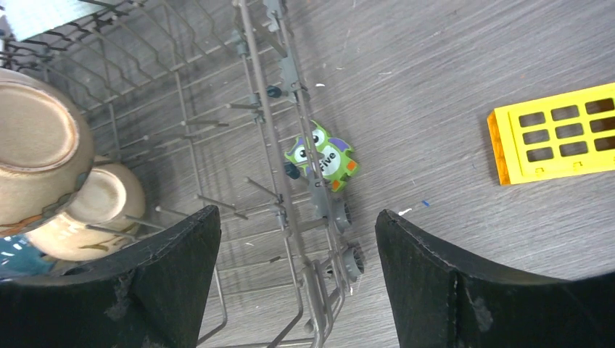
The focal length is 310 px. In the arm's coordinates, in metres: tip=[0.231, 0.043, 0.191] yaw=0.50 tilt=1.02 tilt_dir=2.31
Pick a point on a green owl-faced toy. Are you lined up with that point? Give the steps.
Green owl-faced toy: at (338, 167)
Going straight down, the gripper lands at: (364, 212)
Offset right in the image ≈ -0.022 m
Offset up in the image ≈ 0.045 m
Image right, in the arm's axes = (cos(yaw), sin(yaw)) = (cos(0.50), sin(0.50)) = (0.878, 0.479)
Image up, in the arm's axes = (-sin(yaw), cos(yaw)) = (-0.479, 0.878)
Move = offset right · image right + offset up · image up = -0.022 · (0.878, 0.479) + 0.045 · (-0.479, 0.878) = (-0.041, 0.029) m
Target = tip + move = (0.231, 0.043) + (-0.041, 0.029) = (0.190, 0.072) m
Length of the move = √((-0.041)² + 0.029²) = 0.050 m
Lined up (within 0.02 m)? 0.050 ≥ 0.02, so no
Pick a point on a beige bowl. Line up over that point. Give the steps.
Beige bowl: at (46, 137)
Going straight down, the gripper lands at: (364, 212)
Offset right in the image ≈ -0.167 m
Offset up in the image ≈ 0.049 m
Image right, in the arm's axes = (cos(yaw), sin(yaw)) = (cos(0.50), sin(0.50)) = (0.878, 0.479)
Image up, in the arm's axes = (-sin(yaw), cos(yaw)) = (-0.479, 0.878)
Move = offset right · image right + offset up · image up = -0.167 · (0.878, 0.479) + 0.049 · (-0.479, 0.878) = (-0.170, -0.037) m
Target = tip + move = (0.231, 0.043) + (-0.170, -0.037) = (0.061, 0.006) m
Length of the move = √((-0.170)² + (-0.037)²) = 0.174 m
Lined up to begin with (within 0.02 m)? 0.174 ≥ 0.02, so no
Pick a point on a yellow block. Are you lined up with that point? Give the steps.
Yellow block: at (552, 132)
Going straight down, the gripper lands at: (364, 212)
Offset right in the image ≈ 0.152 m
Offset up in the image ≈ 0.062 m
Image right, in the arm's axes = (cos(yaw), sin(yaw)) = (cos(0.50), sin(0.50)) = (0.878, 0.479)
Image up, in the arm's axes = (-sin(yaw), cos(yaw)) = (-0.479, 0.878)
Move = offset right · image right + offset up · image up = 0.152 · (0.878, 0.479) + 0.062 · (-0.479, 0.878) = (0.104, 0.127) m
Target = tip + move = (0.231, 0.043) + (0.104, 0.127) = (0.335, 0.170) m
Length of the move = √(0.104² + 0.127²) = 0.164 m
Lined up (within 0.02 m)? 0.164 ≥ 0.02, so no
